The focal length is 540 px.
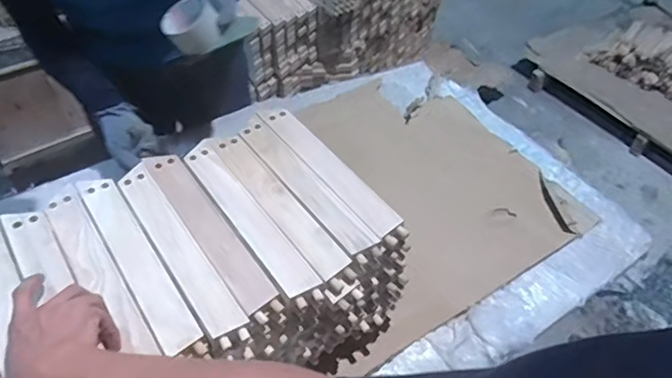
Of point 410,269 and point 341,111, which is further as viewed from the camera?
point 341,111

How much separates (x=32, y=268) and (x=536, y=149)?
901 millimetres

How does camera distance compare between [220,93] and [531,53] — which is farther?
[531,53]

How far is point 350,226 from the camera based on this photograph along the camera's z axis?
67.9 centimetres

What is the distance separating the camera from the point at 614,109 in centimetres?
226.7

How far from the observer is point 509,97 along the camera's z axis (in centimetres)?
247.5

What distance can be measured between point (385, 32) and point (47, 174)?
1466 millimetres

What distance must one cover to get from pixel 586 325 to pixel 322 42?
1296mm

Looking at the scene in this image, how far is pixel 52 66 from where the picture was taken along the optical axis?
944 mm

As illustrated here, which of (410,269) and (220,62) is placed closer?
(410,269)

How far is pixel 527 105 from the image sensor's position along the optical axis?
2.454 meters

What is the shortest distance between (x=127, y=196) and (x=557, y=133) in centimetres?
210.0

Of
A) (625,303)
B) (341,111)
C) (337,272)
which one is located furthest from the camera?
(625,303)

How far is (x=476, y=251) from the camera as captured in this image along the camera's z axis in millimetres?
897

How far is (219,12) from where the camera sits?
0.876 meters

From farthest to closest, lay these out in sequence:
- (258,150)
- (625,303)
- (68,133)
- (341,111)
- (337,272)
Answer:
(68,133)
(625,303)
(341,111)
(258,150)
(337,272)

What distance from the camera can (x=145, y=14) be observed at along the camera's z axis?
96.6cm

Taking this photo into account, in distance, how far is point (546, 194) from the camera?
3.296 ft

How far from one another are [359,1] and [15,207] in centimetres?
136.5

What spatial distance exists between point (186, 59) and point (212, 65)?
0.303 metres

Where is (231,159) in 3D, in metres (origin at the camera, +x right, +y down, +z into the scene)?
(-0.146, -0.042, 0.760)

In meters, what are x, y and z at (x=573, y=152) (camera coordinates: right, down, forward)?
(0.958, -0.148, 2.189)

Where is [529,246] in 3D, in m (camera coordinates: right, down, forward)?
(0.332, 0.098, 0.931)
